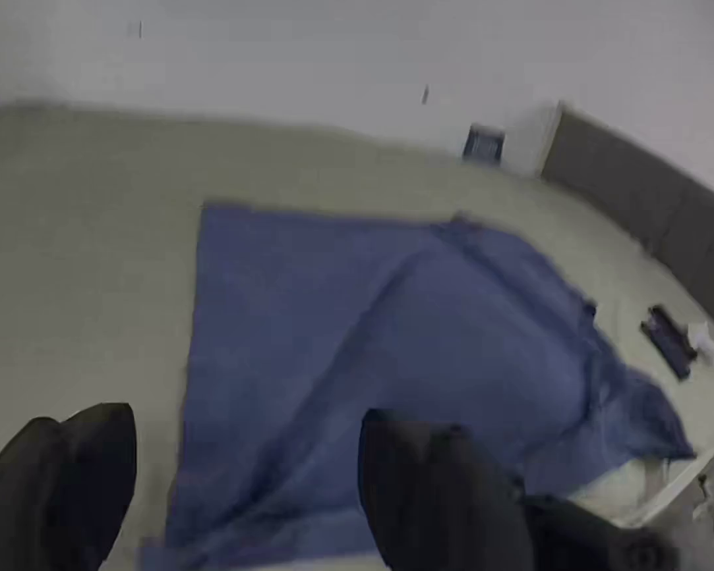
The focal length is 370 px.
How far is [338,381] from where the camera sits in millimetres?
329

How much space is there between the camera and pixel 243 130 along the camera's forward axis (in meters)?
0.91

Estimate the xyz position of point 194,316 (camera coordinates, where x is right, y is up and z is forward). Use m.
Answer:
(-0.152, -0.031, 0.329)

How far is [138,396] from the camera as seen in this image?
0.809 ft

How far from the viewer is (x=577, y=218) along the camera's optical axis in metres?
1.06

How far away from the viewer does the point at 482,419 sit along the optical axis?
34.7 centimetres

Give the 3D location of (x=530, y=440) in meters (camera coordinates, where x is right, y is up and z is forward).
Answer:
(0.182, -0.154, 0.342)

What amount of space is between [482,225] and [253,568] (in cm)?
65.4

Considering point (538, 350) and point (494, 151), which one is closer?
point (538, 350)

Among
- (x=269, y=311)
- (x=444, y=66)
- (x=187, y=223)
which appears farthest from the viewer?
(x=444, y=66)

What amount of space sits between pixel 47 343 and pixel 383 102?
3.973 ft

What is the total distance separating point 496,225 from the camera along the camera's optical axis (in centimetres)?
78.0

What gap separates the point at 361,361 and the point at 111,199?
412 mm

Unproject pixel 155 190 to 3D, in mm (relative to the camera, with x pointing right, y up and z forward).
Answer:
(-302, 145, 495)

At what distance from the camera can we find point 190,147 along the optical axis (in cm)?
70.0

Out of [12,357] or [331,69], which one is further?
[331,69]

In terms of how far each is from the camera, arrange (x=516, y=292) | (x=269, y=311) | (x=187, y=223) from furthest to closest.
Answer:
(x=516, y=292)
(x=187, y=223)
(x=269, y=311)

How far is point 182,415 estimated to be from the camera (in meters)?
0.25

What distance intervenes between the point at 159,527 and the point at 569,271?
79.7cm

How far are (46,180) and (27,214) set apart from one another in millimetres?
119

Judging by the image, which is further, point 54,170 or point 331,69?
point 331,69

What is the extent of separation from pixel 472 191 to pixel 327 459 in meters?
0.85

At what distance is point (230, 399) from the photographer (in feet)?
0.91
